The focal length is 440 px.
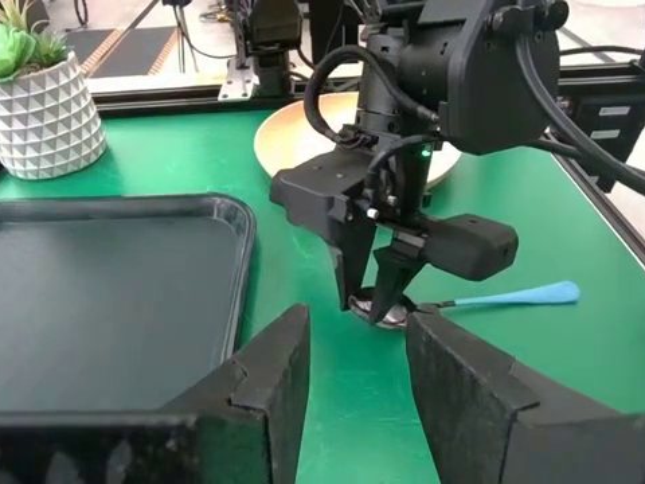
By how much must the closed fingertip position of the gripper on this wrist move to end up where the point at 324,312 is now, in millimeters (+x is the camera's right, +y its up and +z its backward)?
(-7, -44, -290)

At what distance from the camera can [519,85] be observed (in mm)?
205

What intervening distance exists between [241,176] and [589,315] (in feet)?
1.404

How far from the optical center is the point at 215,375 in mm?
67

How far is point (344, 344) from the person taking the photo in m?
0.372

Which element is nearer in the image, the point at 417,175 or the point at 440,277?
the point at 417,175

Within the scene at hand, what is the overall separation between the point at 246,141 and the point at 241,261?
0.287 metres

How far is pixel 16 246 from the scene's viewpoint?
47.5 cm

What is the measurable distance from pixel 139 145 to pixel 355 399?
1.709ft

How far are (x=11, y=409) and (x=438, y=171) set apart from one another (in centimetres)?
48.0

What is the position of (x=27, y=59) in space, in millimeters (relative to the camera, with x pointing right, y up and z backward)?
(-354, 218, -515)

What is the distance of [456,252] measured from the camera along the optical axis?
0.895 feet

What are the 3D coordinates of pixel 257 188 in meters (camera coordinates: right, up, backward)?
(-0.084, 0.068, -0.559)

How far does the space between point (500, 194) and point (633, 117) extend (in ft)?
1.589

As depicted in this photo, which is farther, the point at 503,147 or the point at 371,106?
the point at 371,106

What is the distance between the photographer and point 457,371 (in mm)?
73

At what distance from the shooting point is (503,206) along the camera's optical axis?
0.521 meters

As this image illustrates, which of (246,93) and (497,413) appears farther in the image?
(246,93)

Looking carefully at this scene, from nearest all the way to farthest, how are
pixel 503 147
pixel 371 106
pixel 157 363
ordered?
pixel 503 147 < pixel 371 106 < pixel 157 363

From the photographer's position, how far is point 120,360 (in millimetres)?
362

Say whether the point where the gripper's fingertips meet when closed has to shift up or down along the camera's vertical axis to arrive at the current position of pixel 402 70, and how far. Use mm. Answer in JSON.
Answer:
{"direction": "up", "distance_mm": 115}

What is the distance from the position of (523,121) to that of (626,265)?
1.050 ft

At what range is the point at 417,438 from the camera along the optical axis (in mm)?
315

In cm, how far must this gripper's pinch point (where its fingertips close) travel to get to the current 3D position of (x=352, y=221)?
15.7

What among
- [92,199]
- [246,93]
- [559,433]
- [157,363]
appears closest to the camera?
[559,433]

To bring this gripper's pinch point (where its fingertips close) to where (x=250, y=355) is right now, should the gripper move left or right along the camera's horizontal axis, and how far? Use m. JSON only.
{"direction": "left", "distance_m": 0.021}

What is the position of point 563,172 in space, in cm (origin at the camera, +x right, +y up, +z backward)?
(31.9, 9.1, -57.7)
